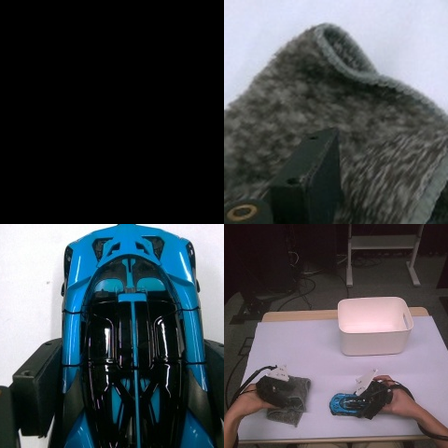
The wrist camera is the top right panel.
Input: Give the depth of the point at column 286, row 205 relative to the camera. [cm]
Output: It's about 6.9 cm away.
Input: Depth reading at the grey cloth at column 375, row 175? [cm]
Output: It's 10.6 cm away.
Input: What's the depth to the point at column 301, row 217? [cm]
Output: Roughly 6.9 cm from the viewpoint.
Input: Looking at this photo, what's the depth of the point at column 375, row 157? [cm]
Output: Depth: 11.0 cm.
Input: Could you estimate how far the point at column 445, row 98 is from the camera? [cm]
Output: Approximately 15.8 cm.
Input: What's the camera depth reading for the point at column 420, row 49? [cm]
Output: I'd say 16.9 cm.
